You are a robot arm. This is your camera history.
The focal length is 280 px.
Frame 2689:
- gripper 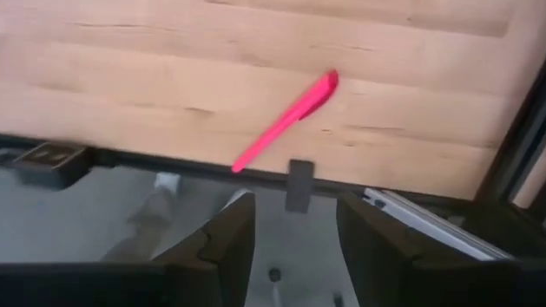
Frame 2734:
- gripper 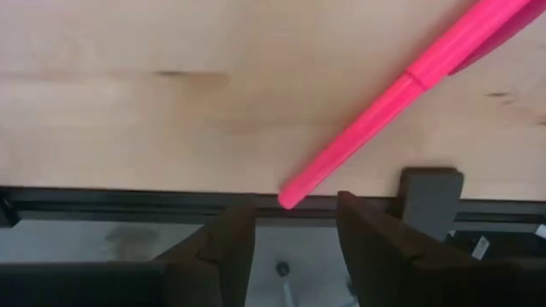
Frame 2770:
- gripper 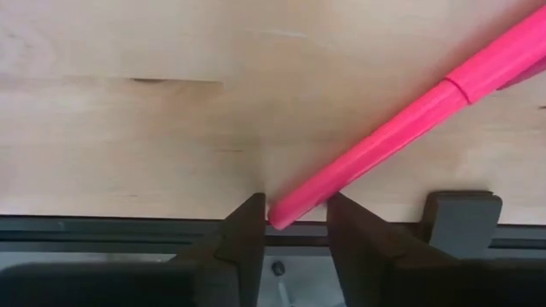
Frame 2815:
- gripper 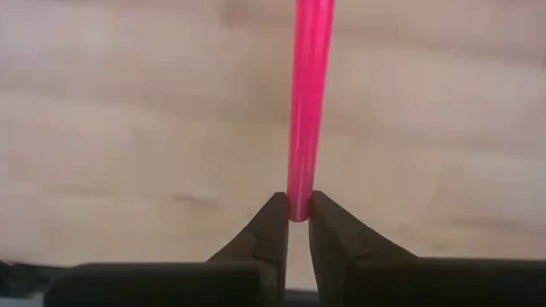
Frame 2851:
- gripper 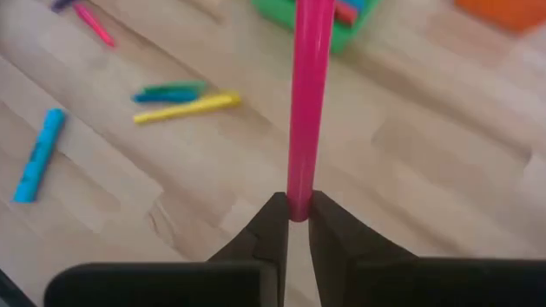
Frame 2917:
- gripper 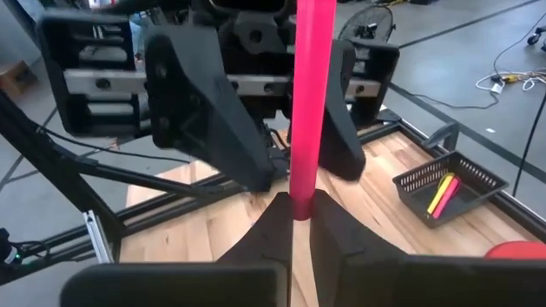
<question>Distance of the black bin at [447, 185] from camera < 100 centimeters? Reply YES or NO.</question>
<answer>YES</answer>
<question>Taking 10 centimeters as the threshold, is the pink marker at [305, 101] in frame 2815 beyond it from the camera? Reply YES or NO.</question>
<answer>NO</answer>
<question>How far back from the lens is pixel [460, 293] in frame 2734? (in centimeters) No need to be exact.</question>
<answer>5</answer>
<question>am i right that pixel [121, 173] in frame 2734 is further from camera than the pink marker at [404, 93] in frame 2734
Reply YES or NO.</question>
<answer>YES</answer>
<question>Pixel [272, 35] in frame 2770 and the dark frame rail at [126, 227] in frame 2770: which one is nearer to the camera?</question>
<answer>pixel [272, 35] in frame 2770</answer>
